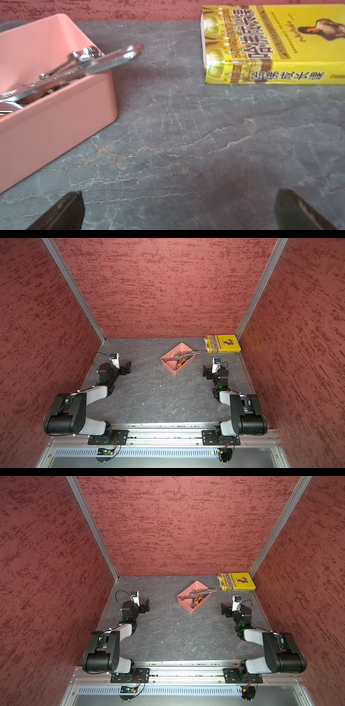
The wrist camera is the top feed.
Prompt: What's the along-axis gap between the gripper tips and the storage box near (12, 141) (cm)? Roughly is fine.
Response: About 8 centimetres

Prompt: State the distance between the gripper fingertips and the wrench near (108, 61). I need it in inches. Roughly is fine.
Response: About 5 inches

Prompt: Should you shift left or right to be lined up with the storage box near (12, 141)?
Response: Left

